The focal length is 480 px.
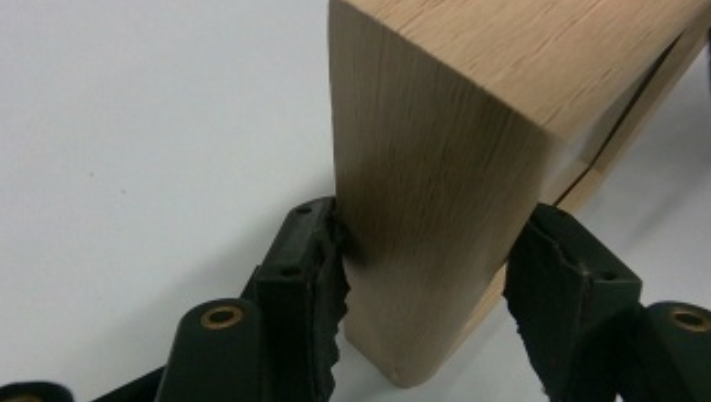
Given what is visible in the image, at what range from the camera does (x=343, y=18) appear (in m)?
0.06

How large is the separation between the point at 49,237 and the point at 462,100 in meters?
0.17

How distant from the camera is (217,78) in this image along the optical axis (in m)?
0.22

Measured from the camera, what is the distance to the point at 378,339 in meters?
0.12

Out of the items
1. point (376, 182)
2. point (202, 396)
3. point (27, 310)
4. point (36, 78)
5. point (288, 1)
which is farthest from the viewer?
point (288, 1)

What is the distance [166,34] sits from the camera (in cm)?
23.7

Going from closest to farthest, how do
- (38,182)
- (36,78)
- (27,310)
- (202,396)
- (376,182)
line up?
1. (202,396)
2. (376,182)
3. (27,310)
4. (38,182)
5. (36,78)

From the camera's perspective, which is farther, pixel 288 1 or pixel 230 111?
pixel 288 1

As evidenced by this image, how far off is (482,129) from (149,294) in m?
0.14

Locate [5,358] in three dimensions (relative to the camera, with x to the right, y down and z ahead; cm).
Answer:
(-10.9, 4.9, 15.2)

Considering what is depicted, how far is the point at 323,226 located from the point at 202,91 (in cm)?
14.8

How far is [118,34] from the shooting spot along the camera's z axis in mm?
237

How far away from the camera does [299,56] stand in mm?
229

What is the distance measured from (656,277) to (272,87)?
0.17m

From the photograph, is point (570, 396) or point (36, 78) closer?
point (570, 396)

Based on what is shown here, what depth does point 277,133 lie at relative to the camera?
203mm

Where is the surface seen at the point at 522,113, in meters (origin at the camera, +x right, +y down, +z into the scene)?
(0.018, -0.009, 0.051)

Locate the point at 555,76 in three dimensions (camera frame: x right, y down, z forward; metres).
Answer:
(0.023, -0.014, 0.054)

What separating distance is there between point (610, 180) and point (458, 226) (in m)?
0.15

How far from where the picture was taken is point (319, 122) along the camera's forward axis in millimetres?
207

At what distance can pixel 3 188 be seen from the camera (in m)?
0.19

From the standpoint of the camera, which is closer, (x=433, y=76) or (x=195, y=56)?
(x=433, y=76)

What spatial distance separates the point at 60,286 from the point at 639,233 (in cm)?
20.9
